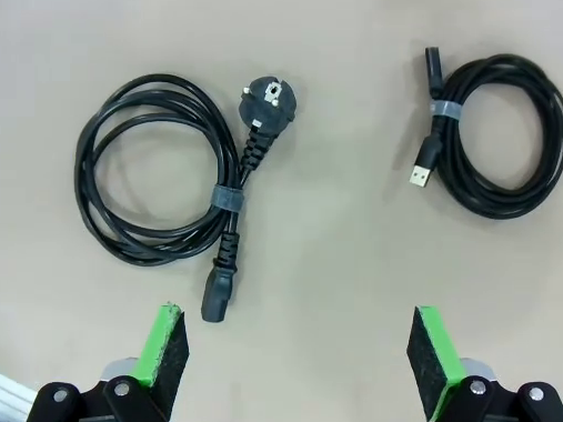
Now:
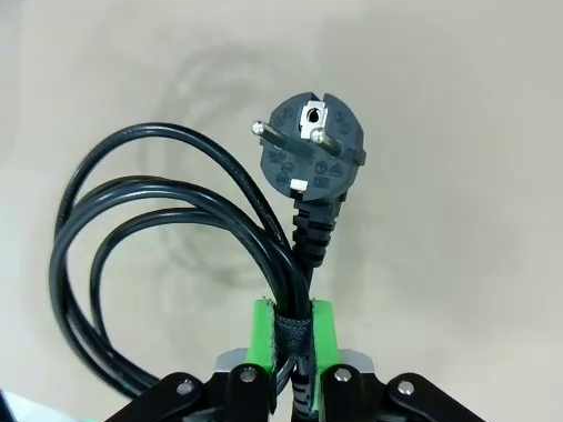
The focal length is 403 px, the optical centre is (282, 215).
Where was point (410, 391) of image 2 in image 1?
on the gripper
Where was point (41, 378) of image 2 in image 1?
out of view
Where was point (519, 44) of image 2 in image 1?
[176, 41]
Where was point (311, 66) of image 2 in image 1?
[41, 47]
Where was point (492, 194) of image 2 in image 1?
[132, 154]
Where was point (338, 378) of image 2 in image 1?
on the gripper
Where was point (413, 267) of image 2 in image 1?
[71, 203]
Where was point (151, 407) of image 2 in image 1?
on the gripper
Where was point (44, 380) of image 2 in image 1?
out of view
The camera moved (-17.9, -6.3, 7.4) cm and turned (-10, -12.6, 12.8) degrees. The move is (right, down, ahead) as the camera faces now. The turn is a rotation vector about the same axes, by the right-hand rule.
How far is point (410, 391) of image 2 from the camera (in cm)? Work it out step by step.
Match in image 1: it moves with the camera, so can't triangulate
Depth by eye ~ 9.3 cm
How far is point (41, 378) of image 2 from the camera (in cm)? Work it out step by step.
Match in image 1: out of view, so can't triangulate
Depth by eye ~ 33.2 cm
